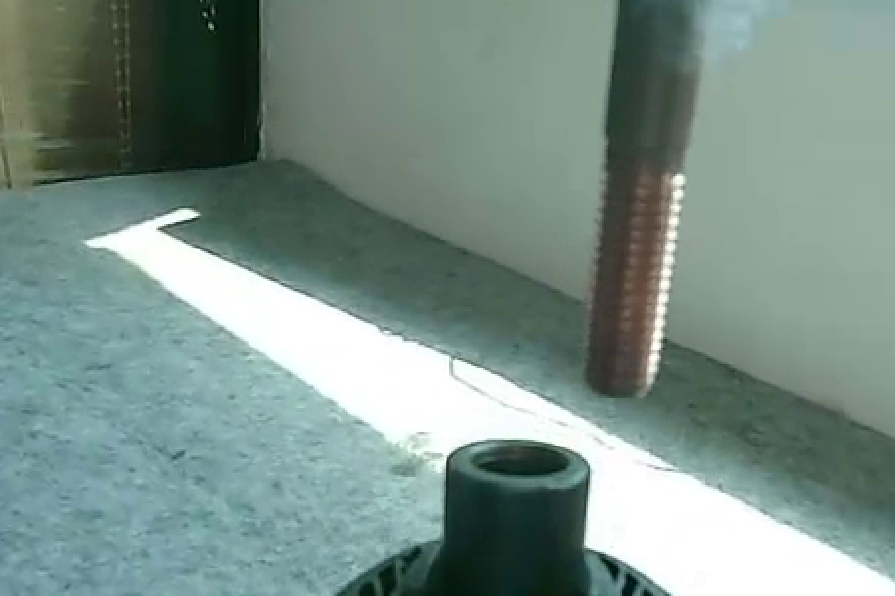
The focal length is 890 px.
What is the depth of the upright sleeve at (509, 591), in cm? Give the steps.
Actual size ≈ 2.0 cm
Edges: (424, 591), (589, 591)
Apparent size = 589 - 424 = 165 px
Distance from the camera = focal length × actual size / apparent size = 890 × 2.0 / 165 = 10.8 cm
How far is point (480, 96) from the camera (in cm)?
60.5
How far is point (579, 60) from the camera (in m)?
0.547
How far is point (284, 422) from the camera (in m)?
0.411
